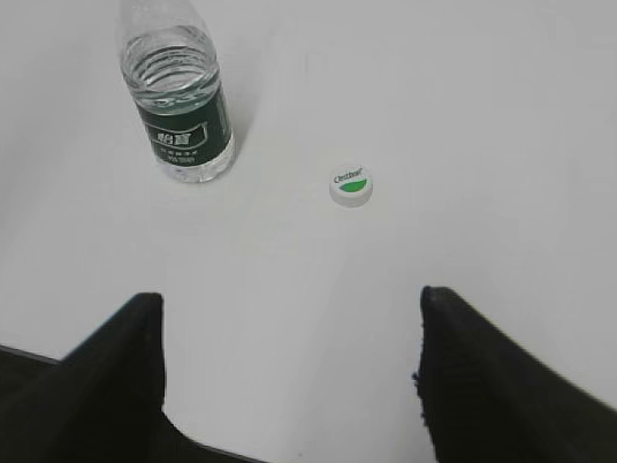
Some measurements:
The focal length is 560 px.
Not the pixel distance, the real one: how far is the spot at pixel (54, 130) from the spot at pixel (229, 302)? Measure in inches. It's about 8.2in.
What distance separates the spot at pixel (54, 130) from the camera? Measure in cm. I'd say 44.1cm.
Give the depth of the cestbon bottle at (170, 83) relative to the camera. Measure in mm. Approximately 335mm.
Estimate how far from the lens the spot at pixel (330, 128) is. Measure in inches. 17.4in.
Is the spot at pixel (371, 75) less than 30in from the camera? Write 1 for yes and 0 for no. 1
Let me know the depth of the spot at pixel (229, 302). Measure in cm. The depth is 36.7cm.
